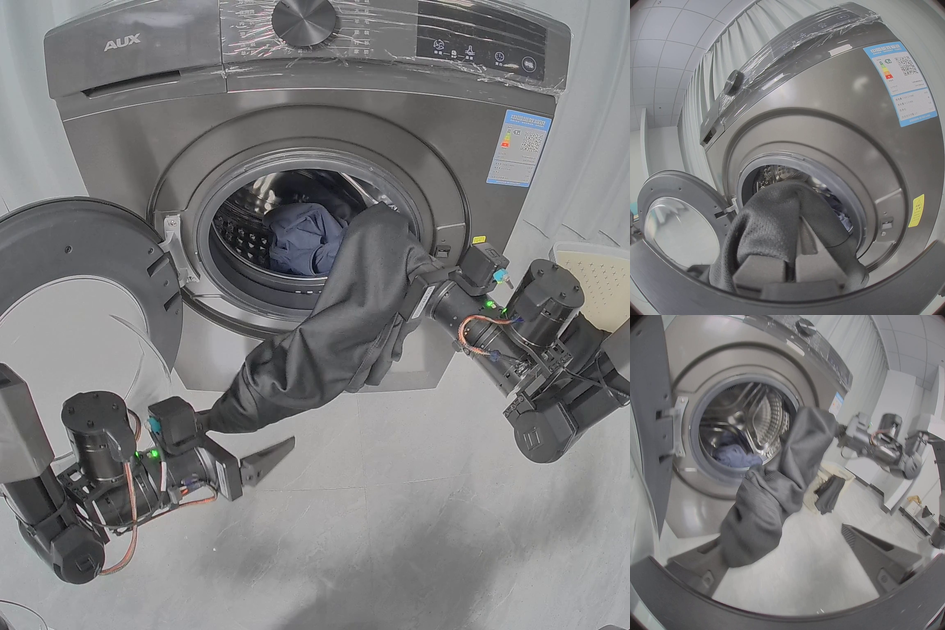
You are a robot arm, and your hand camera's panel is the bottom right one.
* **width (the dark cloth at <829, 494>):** 0.148 m.
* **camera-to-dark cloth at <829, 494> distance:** 0.629 m.
